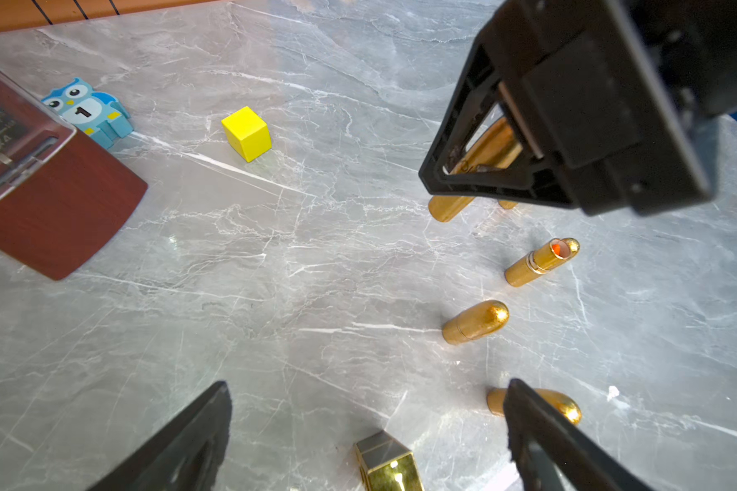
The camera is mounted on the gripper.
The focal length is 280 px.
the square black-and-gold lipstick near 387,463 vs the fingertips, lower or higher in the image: lower
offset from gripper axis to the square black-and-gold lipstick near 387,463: 0.01m right / 0.07m down
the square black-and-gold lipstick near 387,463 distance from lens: 0.14m
